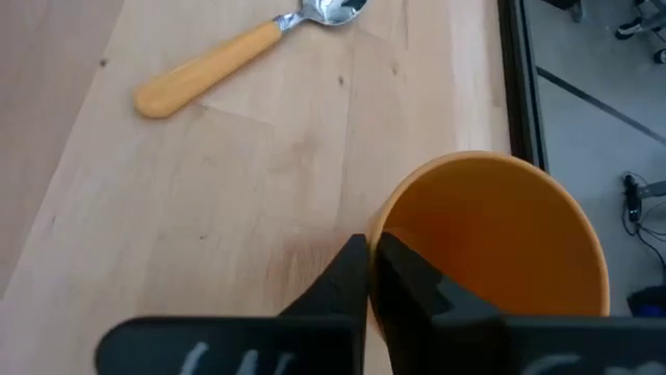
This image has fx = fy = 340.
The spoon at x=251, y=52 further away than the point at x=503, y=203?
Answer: Yes.
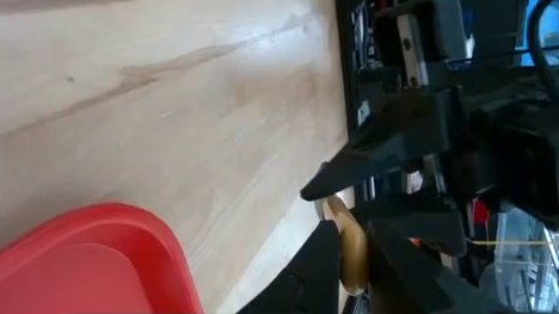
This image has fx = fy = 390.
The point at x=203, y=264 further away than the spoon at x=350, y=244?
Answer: Yes.
